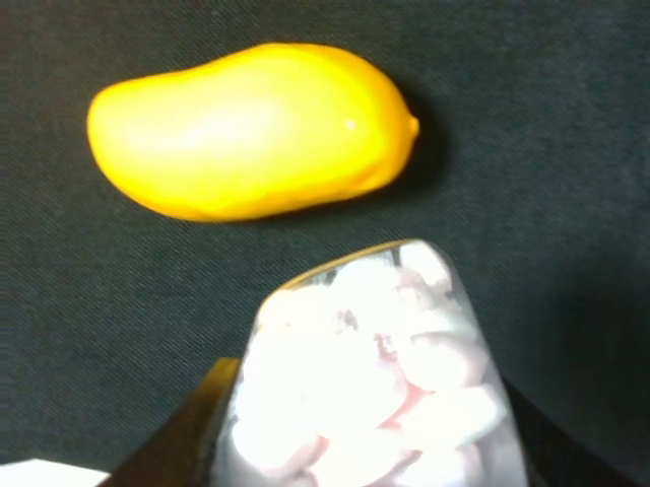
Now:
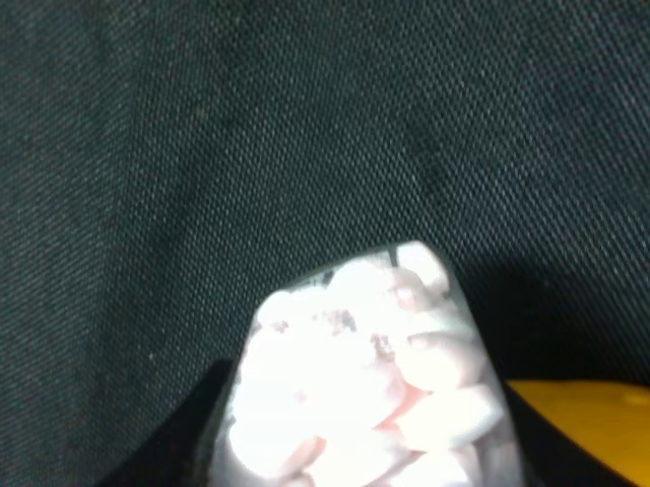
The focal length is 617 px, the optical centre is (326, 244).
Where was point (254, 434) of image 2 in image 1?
moved
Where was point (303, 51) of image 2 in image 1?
out of view
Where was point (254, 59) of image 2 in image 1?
out of view
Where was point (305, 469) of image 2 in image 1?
moved
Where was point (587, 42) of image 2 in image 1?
out of view
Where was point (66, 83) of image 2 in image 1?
out of view
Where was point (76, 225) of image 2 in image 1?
out of view
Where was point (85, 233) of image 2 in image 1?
out of view
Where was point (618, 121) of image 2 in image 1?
out of view
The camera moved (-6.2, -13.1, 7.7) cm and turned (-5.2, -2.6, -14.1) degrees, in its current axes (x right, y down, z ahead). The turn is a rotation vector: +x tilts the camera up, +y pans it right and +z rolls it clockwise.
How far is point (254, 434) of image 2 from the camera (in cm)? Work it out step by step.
In image 1: it moved, so can't triangulate
Estimated depth ≈ 8.9 cm
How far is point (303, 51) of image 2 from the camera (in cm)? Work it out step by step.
In image 1: out of view, so can't triangulate
Estimated depth ≈ 17.0 cm
